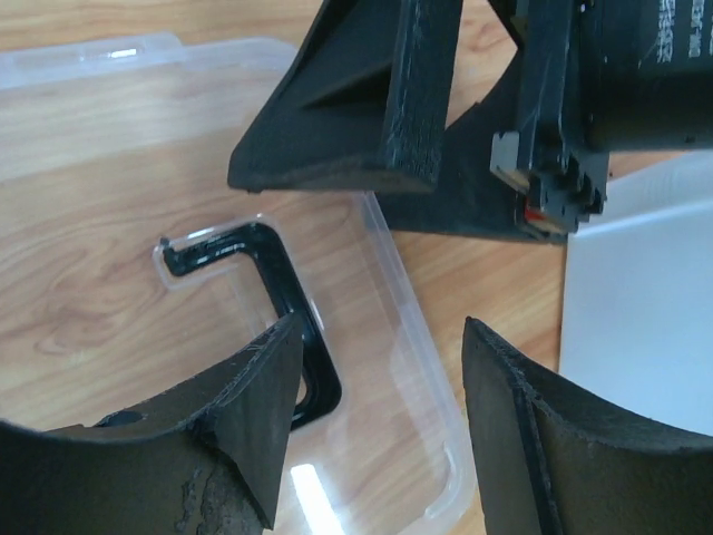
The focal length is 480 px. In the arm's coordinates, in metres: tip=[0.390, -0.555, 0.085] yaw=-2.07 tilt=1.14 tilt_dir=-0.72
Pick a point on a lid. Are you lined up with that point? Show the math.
Lid: pixel (69, 145)
Where the gripper would land, going straight down: (317, 339)
Offset right in the image ≈ -0.098 m
Offset up in the image ≈ 0.066 m
Image right, in the arm's axes = (cos(yaw), sin(yaw)) = (cos(-2.07), sin(-2.07)) = (-0.479, -0.878)
Image up, in the arm's axes = (-sin(yaw), cos(yaw)) = (0.878, -0.479)
Move = offset right * image right + offset up * image up = -0.098 * (-0.479, -0.878) + 0.066 * (0.878, -0.479) = (0.105, 0.054) m
New position = tip + move = (0.390, -0.555) + (0.105, 0.054) = (0.495, -0.501) m
Distance to move = sqrt(0.105^2 + 0.054^2) = 0.118 m
Lined up (within 0.02 m)? 0.118 >= 0.02, so no
